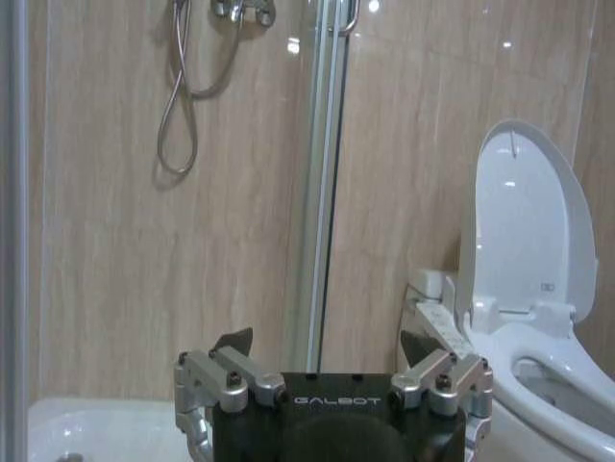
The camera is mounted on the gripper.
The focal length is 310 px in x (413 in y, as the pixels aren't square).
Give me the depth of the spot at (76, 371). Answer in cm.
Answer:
Estimated at 95.3 cm.
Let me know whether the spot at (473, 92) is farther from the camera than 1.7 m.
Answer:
no
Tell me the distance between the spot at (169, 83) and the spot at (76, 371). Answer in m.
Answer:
I get 0.728 m.
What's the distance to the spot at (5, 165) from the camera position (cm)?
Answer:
I'd estimate 29.4 cm.
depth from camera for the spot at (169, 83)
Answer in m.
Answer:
Approximately 0.984 m.
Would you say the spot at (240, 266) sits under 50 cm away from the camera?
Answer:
no
